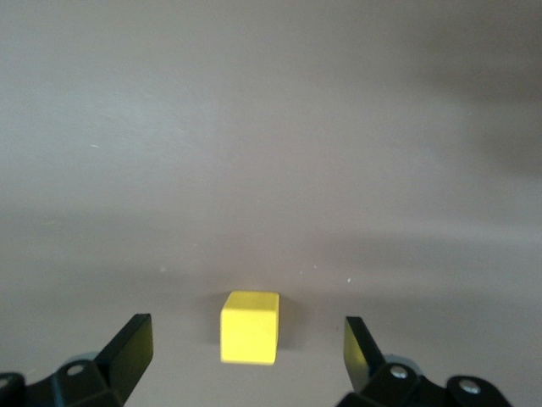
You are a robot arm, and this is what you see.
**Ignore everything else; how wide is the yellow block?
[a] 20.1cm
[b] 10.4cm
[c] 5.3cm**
[c] 5.3cm

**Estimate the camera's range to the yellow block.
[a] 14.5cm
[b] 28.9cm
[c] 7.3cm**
[b] 28.9cm

